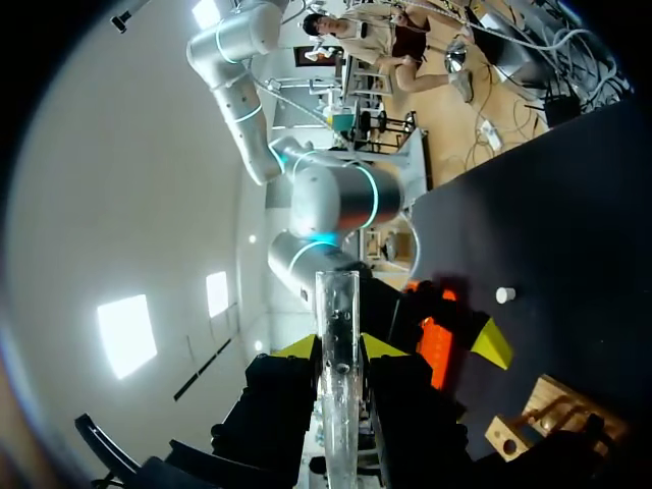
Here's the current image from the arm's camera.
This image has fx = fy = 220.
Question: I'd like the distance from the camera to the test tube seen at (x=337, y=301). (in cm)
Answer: About 11.9 cm.

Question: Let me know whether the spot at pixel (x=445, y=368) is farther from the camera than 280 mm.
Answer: yes

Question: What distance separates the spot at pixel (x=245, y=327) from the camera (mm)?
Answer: It's about 3686 mm away.

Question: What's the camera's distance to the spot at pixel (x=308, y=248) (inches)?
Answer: I'd say 12.2 in.

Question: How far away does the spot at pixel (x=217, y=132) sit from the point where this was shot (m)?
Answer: About 2.499 m.

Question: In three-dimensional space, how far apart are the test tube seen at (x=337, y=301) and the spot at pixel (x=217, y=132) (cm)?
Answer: 350.0 cm

